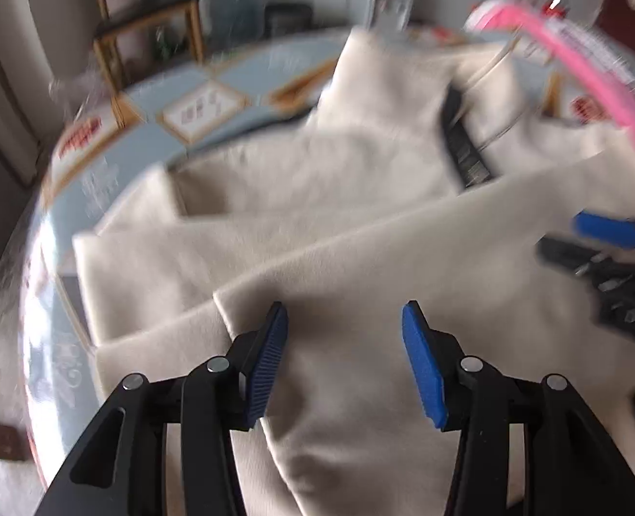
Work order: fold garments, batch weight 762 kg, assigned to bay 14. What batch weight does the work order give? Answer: 762 kg
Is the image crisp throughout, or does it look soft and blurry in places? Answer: Soft and blurry in places
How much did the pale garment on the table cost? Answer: Can't tell from the photo
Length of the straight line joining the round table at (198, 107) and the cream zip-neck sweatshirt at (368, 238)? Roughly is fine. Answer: The Euclidean distance from the round table at (198, 107) to the cream zip-neck sweatshirt at (368, 238) measures 19 cm.
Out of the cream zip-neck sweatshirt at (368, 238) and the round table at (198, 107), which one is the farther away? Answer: Comparing the round table at (198, 107) and the cream zip-neck sweatshirt at (368, 238), the more distant object is the round table.
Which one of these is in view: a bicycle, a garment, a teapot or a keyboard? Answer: Garment
